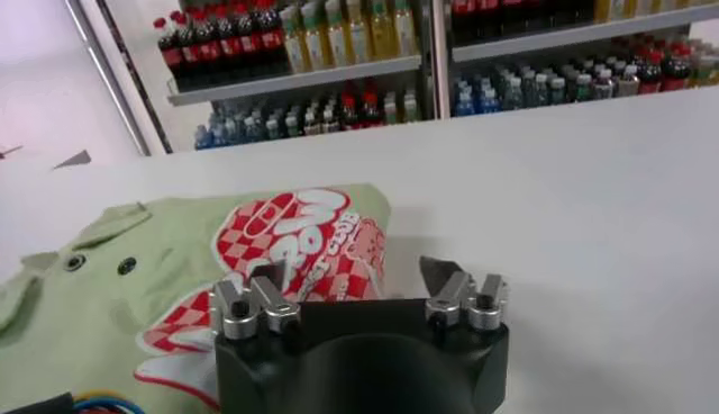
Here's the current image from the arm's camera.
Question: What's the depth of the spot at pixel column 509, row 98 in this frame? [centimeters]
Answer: 123.3

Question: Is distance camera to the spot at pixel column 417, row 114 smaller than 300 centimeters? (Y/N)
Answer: Y.

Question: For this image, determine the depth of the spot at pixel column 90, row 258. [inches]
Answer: 11.8

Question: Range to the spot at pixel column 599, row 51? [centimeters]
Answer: 134.9

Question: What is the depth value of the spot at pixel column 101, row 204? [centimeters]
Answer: 43.1

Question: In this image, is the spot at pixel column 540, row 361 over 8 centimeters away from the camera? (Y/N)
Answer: Y.

